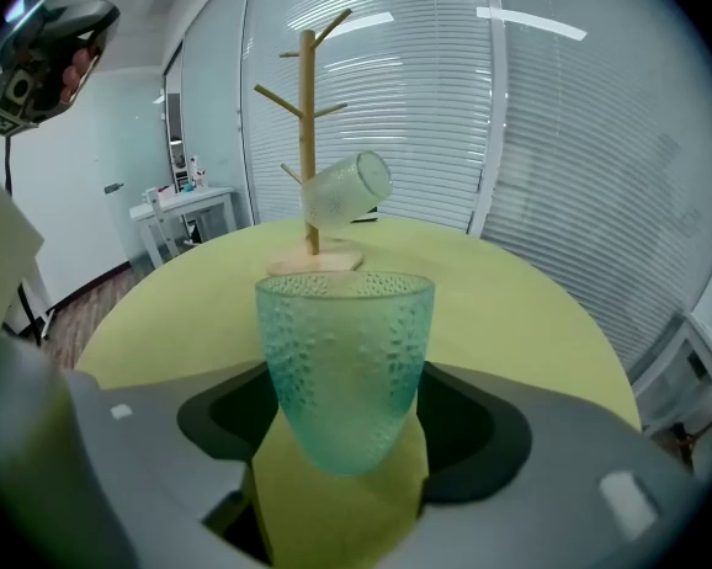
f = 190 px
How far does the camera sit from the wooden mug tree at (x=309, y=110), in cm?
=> 17.3 centimetres
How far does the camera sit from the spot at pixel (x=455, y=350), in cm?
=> 16.4 centimetres
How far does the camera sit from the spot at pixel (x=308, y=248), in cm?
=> 29.1 centimetres
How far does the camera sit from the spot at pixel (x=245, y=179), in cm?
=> 82.7 centimetres
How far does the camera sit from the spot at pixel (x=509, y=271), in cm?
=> 29.6 centimetres
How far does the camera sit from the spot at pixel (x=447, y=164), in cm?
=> 43.8 centimetres
